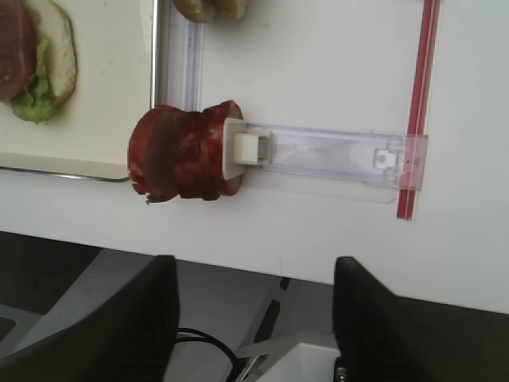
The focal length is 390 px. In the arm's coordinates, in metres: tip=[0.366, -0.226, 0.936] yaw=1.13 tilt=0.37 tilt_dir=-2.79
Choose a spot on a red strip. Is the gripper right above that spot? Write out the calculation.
Red strip: at (417, 123)
Spot straight below the gripper: (316, 196)
Offset right in the picture ≈ 0.067 m
Offset up in the picture ≈ 0.054 m
Picture right, in the arm's axes = (cos(yaw), sin(yaw)) = (cos(1.13), sin(1.13)) = (0.427, 0.904)
Picture up, in the arm's axes = (-sin(yaw), cos(yaw)) = (-0.904, 0.427)
Move = offset right × picture right + offset up × picture up = 0.067 × (0.427, 0.904) + 0.054 × (-0.904, 0.427) = (-0.020, 0.084) m
Goal = tip + move = (0.366, -0.226) + (-0.020, 0.084) = (0.346, -0.142) m
Distance to move = √((-0.020)² + 0.084²) = 0.086 m
Lined up (within 0.02 m)? 0.086 ≥ 0.02, so no
